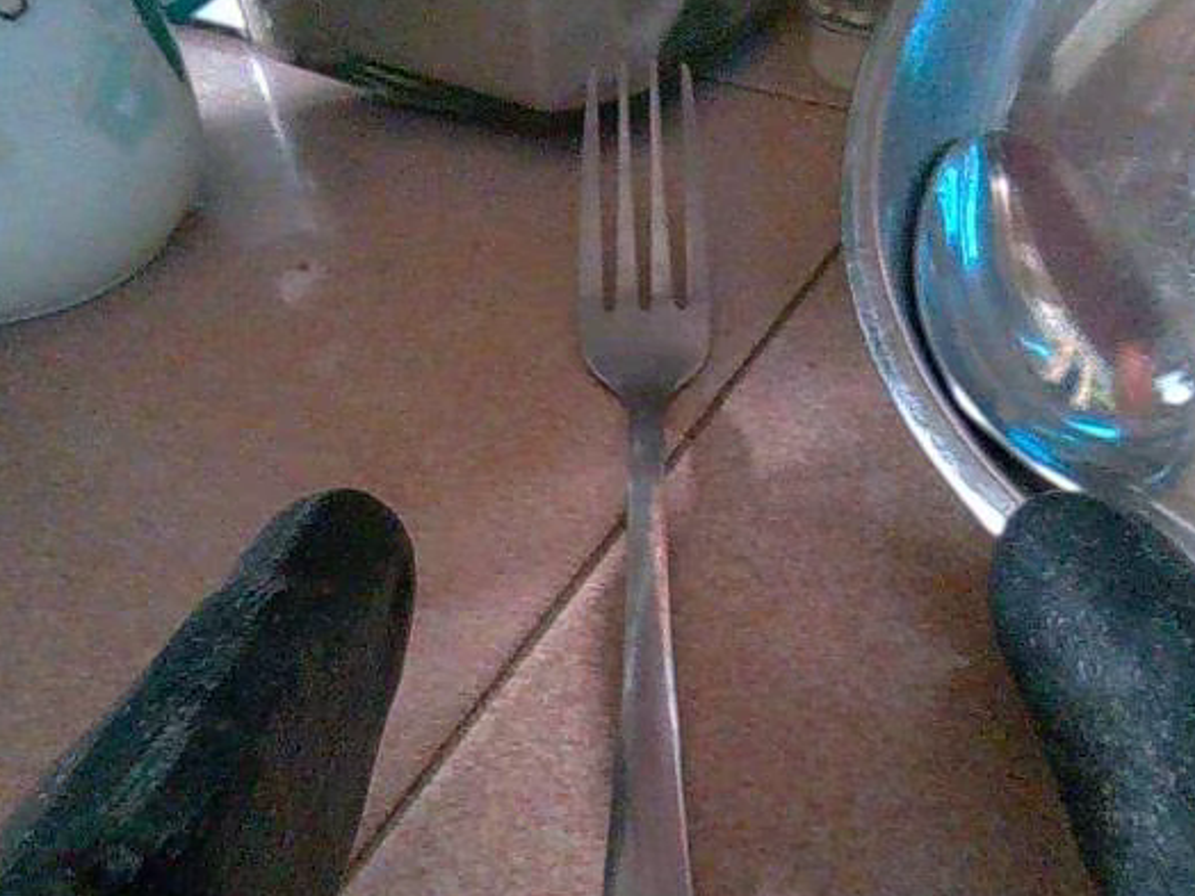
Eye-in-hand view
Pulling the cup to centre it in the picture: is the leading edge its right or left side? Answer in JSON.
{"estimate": "right"}
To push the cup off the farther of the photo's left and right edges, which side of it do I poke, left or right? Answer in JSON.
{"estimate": "left"}
